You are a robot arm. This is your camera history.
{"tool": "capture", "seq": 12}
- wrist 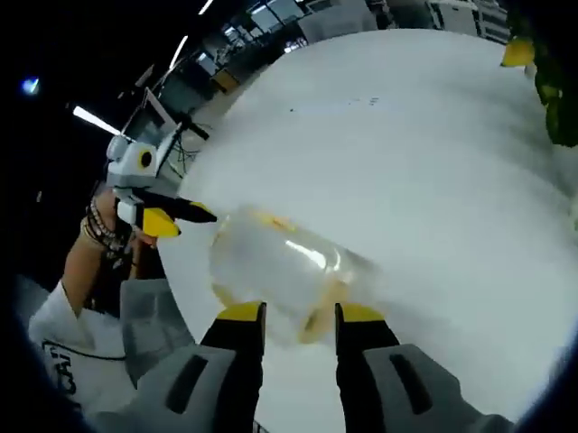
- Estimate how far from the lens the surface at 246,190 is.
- The camera is 0.383 m from the surface at 246,190.
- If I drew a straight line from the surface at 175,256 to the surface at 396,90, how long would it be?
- Looks like 0.703 m.
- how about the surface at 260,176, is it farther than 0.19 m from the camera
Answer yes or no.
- Yes.
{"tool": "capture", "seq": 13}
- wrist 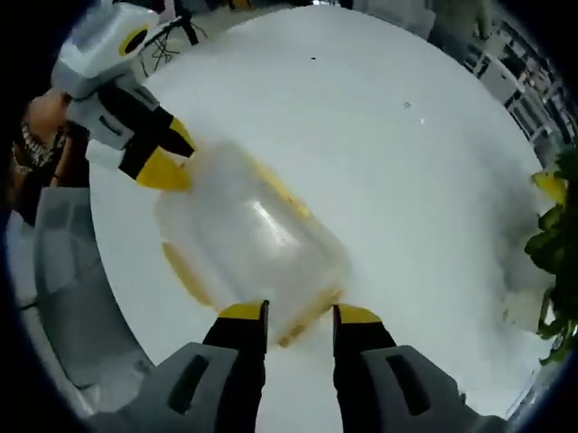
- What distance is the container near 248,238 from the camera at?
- I'd estimate 0.212 m.
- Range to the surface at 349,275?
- It's 0.198 m away.
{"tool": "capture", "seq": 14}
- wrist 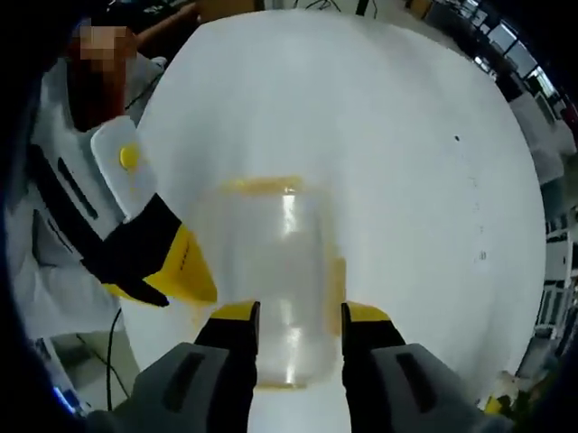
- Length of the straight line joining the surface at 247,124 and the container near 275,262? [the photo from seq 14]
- They're about 0.178 m apart.
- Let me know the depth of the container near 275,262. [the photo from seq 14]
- Approximately 0.201 m.
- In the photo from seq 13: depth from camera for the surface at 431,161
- That's 0.227 m.
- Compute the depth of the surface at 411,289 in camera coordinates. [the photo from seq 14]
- About 0.195 m from the camera.
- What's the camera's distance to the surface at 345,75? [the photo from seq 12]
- The depth is 0.371 m.
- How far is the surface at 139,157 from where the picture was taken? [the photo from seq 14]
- 0.222 m from the camera.
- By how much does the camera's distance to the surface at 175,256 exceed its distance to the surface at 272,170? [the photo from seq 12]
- Depth difference is 0.136 m.
